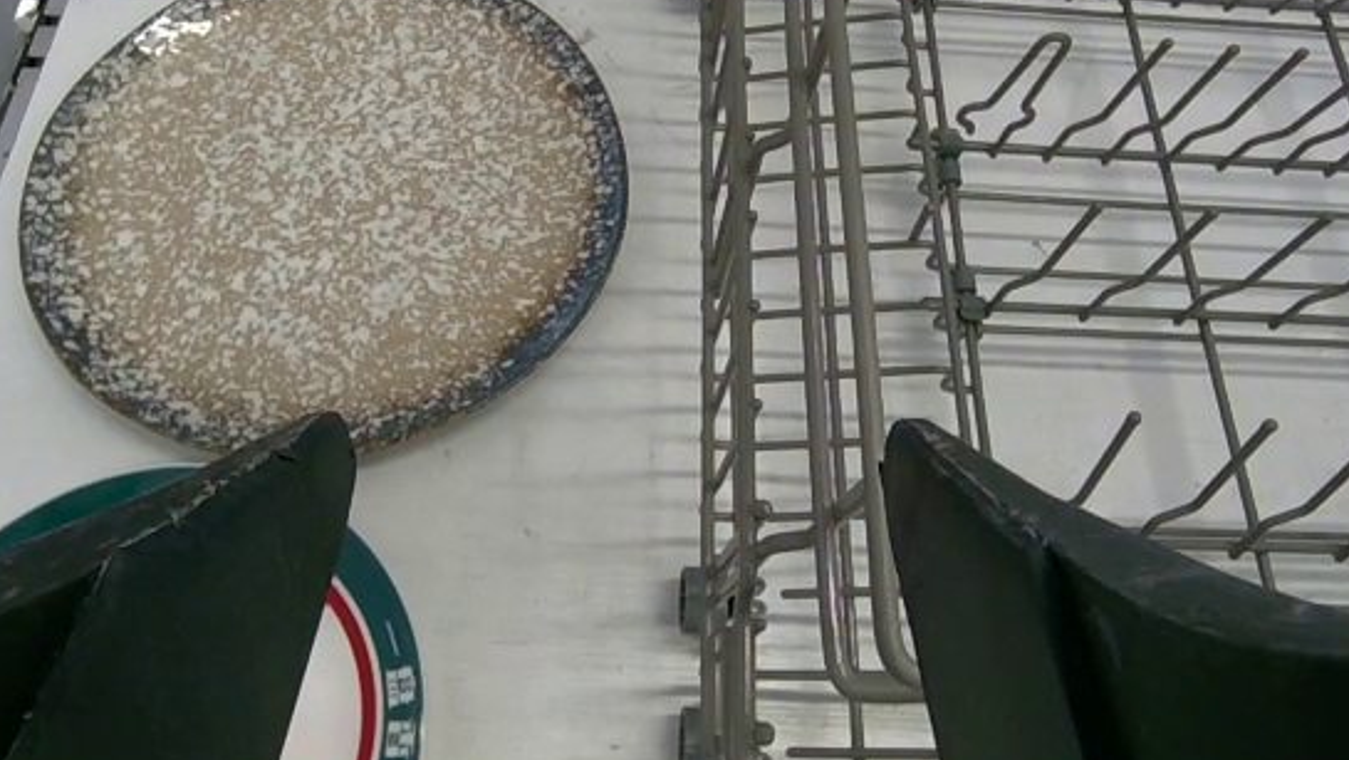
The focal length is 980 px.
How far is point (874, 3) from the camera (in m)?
0.526
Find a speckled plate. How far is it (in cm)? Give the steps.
Position in the image: (332, 189)
Edge pixels: (23, 202), (624, 202)
Size in the image = 624 - 23 = 601 px
True size ≈ 27.2 cm
Depth = focal length · true size / size in the image = 980 · 27.2 / 601 = 44.4 cm
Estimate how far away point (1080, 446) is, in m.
0.427
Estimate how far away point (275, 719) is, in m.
0.122
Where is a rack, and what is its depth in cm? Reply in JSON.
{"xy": [1080, 177], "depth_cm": 49.0}
